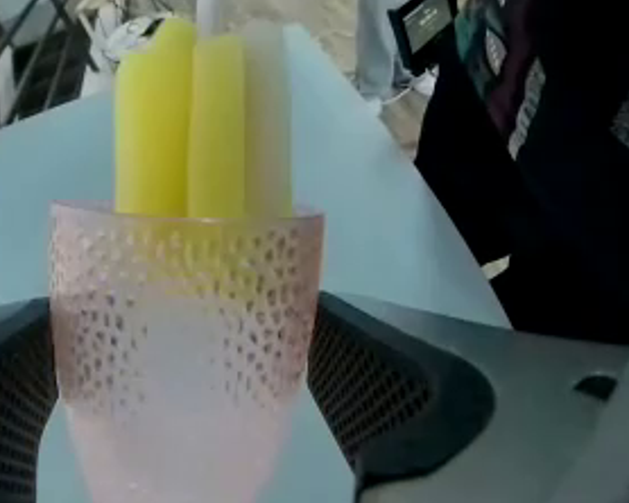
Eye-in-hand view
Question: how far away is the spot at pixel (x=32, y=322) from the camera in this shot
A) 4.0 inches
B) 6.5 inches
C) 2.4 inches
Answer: C) 2.4 inches

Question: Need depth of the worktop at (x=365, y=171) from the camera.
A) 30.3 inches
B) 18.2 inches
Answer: B) 18.2 inches

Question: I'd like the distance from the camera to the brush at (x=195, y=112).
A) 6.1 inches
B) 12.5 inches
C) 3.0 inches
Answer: C) 3.0 inches

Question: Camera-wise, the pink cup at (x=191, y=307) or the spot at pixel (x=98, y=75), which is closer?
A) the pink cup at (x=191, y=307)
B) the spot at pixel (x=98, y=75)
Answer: A) the pink cup at (x=191, y=307)

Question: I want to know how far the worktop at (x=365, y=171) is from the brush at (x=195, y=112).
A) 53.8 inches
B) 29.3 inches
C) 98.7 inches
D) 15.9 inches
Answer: D) 15.9 inches

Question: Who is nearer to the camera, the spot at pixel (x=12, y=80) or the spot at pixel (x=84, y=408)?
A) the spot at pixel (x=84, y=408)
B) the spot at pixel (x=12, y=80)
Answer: A) the spot at pixel (x=84, y=408)

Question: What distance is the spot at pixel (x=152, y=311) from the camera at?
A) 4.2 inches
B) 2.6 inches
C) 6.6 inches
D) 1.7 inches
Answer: B) 2.6 inches

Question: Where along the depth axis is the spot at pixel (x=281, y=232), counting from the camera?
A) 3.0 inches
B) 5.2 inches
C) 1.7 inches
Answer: A) 3.0 inches

